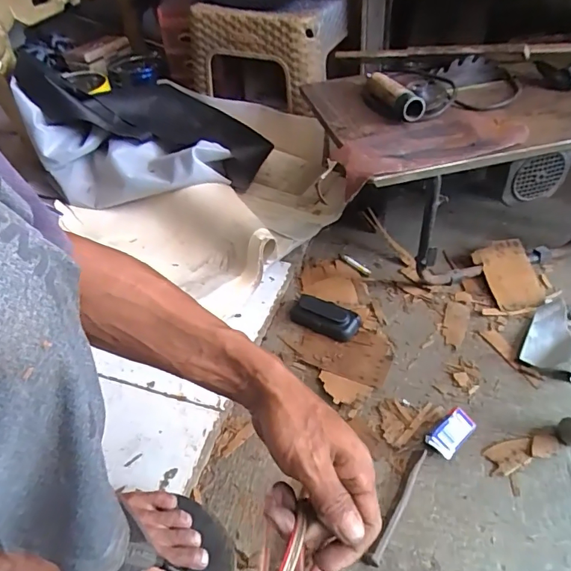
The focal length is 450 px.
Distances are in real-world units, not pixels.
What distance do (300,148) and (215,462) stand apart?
0.651 m

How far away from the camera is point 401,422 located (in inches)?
22.50

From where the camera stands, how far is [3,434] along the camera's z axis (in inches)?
8.62

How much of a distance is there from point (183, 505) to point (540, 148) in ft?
2.028

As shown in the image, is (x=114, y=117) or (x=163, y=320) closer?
(x=163, y=320)

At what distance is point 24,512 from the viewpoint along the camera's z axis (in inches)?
13.17

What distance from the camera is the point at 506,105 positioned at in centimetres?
66.5

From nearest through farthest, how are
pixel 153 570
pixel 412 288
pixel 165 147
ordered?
pixel 153 570, pixel 412 288, pixel 165 147

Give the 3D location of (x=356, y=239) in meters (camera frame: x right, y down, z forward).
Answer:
(0.133, -0.086, 0.846)

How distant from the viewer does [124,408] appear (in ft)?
1.979

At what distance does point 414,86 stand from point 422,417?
1.577ft

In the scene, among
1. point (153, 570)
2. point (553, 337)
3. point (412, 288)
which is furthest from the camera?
point (412, 288)

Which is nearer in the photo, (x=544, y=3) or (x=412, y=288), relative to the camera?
(x=412, y=288)

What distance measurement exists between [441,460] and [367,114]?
0.488 metres

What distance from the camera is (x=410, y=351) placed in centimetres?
65.6

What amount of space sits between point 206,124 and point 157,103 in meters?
0.112

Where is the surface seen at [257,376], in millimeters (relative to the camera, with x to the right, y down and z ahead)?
(-22, 69, 346)

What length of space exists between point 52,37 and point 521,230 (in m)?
1.244

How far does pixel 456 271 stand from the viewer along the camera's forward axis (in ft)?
2.423

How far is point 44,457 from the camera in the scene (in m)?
0.286

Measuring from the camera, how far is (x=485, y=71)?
2.388 feet

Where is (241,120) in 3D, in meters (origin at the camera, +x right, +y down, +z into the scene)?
(-0.094, -0.354, 0.967)

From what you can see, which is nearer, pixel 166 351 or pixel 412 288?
pixel 166 351
